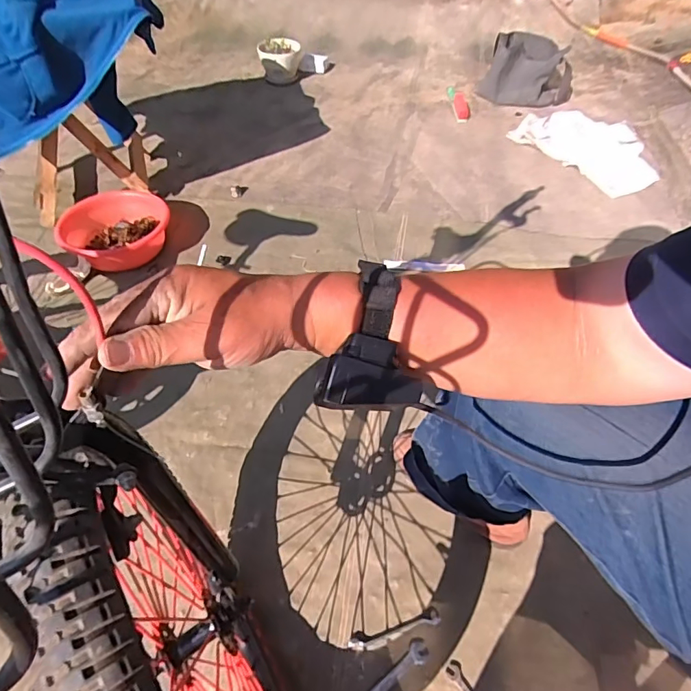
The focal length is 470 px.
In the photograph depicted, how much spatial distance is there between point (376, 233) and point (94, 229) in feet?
2.435

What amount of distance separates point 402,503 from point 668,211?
1117 mm

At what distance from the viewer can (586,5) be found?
190.7cm

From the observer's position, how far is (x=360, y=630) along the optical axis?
2.264ft

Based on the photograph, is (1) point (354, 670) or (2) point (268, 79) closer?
(1) point (354, 670)

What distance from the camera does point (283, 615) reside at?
0.697 meters

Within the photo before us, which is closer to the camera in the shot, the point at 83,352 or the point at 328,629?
the point at 83,352

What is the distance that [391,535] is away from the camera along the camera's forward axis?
0.764m

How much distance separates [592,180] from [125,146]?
4.532ft

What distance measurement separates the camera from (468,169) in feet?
4.571

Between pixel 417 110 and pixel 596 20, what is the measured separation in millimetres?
880

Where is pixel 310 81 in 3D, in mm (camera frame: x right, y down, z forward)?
(-137, -1029, 1845)

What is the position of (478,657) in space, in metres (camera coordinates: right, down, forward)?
(0.188, 0.440, 0.668)

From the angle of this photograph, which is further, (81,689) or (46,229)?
(46,229)

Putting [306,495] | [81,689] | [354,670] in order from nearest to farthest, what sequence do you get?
[81,689] < [354,670] < [306,495]

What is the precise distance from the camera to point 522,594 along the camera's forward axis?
2.347 ft

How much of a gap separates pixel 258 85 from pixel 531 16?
1097 mm

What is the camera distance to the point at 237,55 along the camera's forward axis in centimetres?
195.5

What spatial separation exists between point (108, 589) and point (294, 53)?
2016mm

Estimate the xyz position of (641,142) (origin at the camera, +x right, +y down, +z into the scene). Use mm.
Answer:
(904, -620, 1446)

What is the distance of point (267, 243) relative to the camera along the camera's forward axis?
4.049ft

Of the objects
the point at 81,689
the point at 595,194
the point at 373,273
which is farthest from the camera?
the point at 595,194

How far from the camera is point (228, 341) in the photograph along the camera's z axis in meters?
0.281
